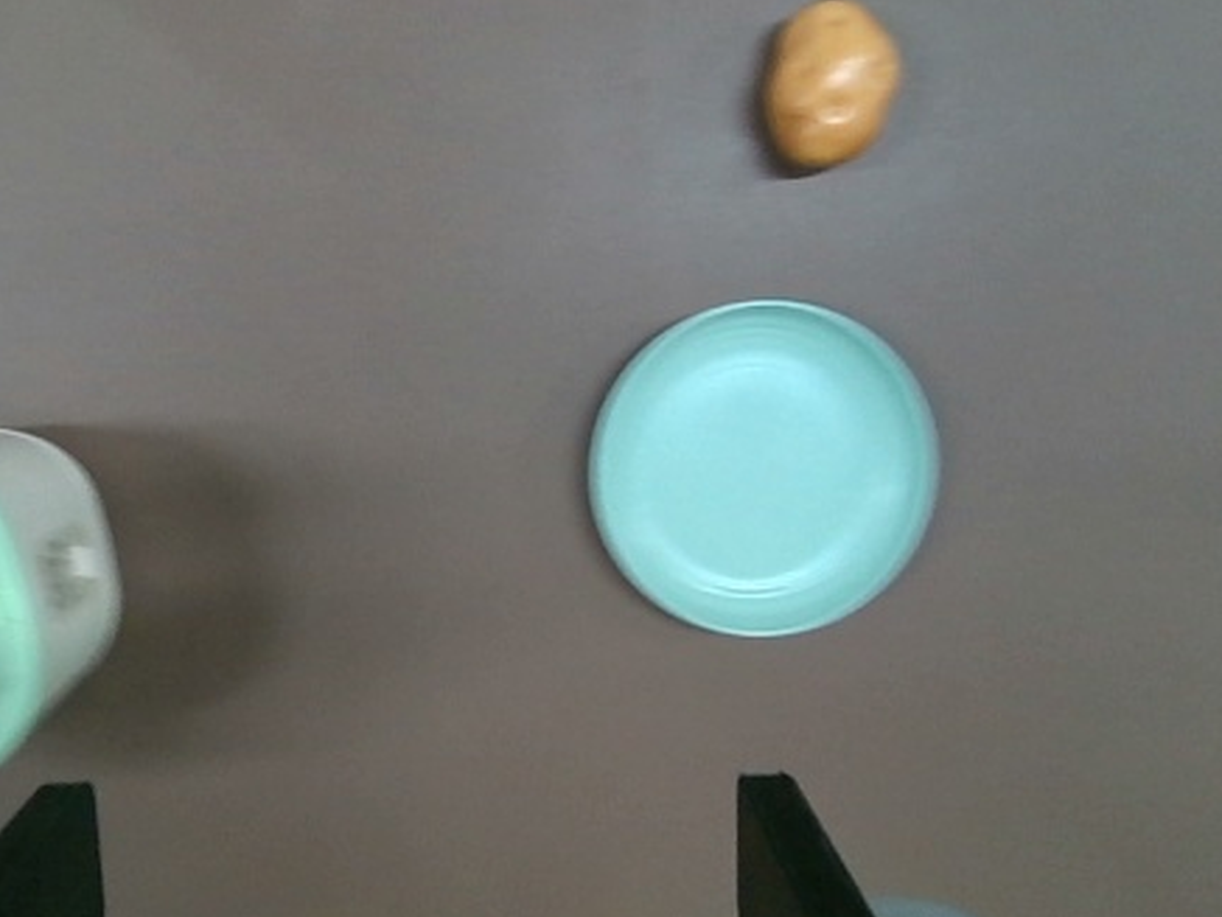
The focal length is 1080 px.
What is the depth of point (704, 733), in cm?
67.0
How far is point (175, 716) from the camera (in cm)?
67.0
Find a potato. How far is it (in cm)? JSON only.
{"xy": [836, 68], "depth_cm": 58.1}
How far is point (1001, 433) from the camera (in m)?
0.652
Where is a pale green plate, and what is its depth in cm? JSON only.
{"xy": [769, 441], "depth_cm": 64.4}
